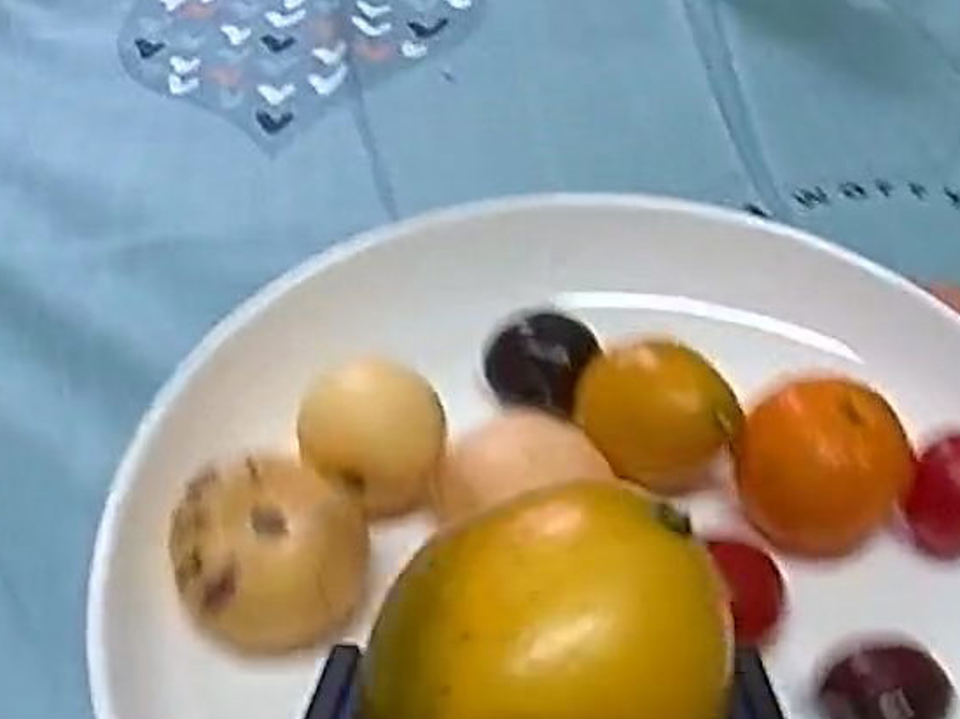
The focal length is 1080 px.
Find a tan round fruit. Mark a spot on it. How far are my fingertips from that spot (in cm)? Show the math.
Where the fingertips would meet: pixel (535, 677), depth ≈ 13.1 cm
Tan round fruit: pixel (271, 544), depth ≈ 22.9 cm
Forward = object depth - fingertip depth = 22.9 - 13.1 = 9.8 cm
Right of the fingertips ≈ -5.8 cm
Down from the fingertips ≈ -0.2 cm
Total distance = √(forward² + right² + down²) = √(9.8² + (-5.8)² + (-0.2)²) = 11.4 cm
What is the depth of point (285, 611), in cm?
22.8
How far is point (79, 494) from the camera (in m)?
0.277
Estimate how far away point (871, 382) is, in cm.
30.9
